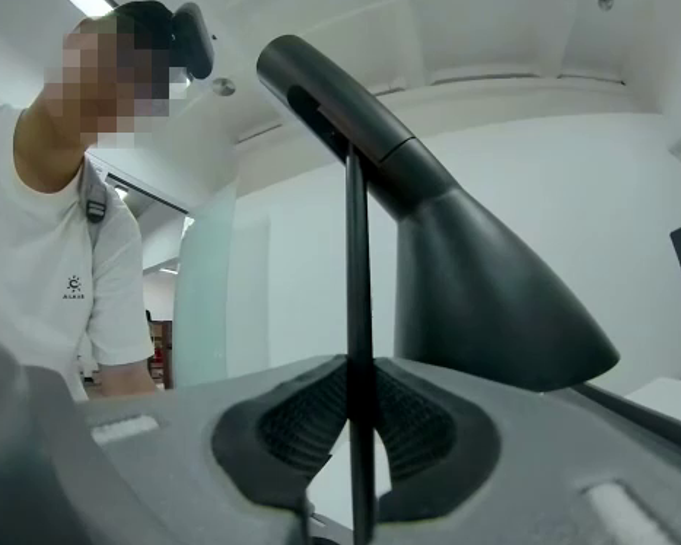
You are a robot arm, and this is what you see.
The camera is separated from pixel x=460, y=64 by 155.6 cm.
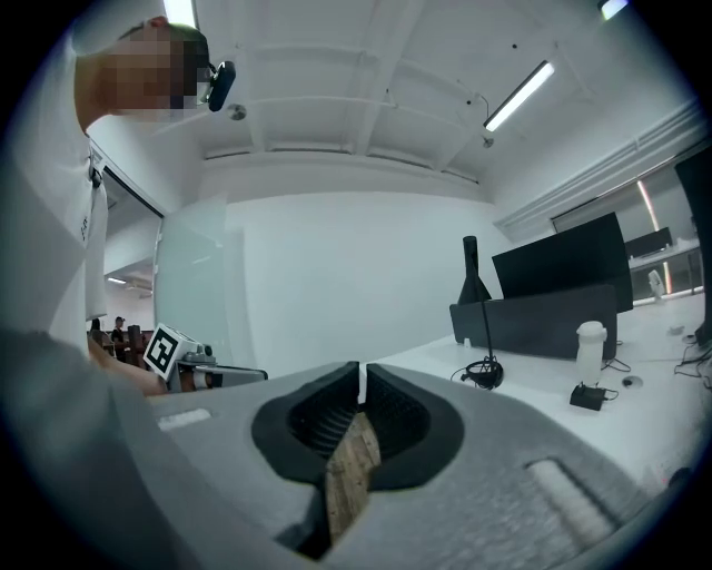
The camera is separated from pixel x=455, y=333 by 93.0 cm.
